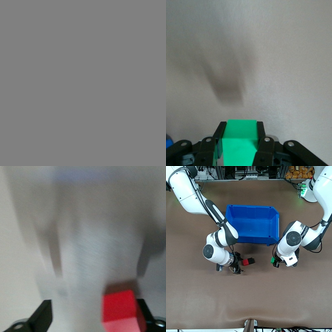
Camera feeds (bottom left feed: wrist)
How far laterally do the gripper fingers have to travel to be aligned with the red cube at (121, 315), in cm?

Right 2.7 centimetres.

